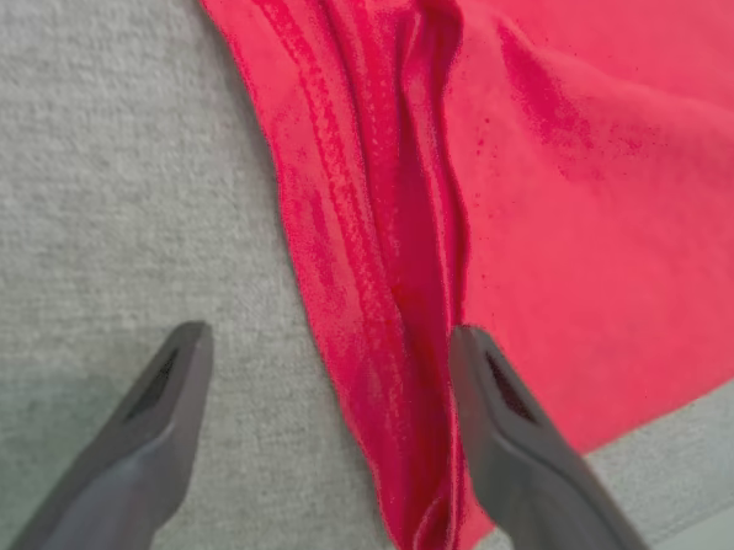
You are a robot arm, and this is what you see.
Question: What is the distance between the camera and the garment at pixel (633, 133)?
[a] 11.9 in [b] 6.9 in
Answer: [b] 6.9 in

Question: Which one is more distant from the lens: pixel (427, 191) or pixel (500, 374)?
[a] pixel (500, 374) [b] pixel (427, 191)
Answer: [b] pixel (427, 191)

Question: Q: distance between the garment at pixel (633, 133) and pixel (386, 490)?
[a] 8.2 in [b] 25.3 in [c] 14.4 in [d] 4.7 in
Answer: [d] 4.7 in

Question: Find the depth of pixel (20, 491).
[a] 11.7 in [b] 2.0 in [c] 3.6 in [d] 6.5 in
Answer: [c] 3.6 in

